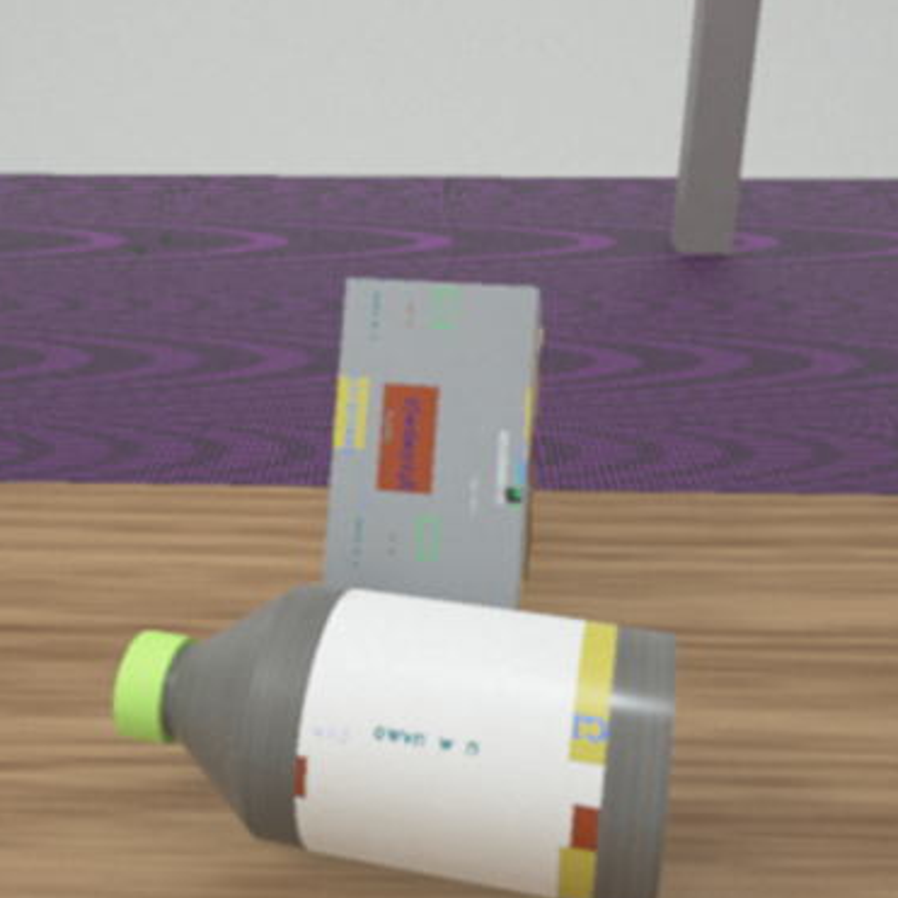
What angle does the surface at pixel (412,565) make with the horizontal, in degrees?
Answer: 63
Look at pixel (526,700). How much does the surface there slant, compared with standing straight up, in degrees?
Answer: 59
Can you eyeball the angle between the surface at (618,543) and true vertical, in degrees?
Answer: 90
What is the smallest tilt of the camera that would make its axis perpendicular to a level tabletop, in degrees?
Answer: 64
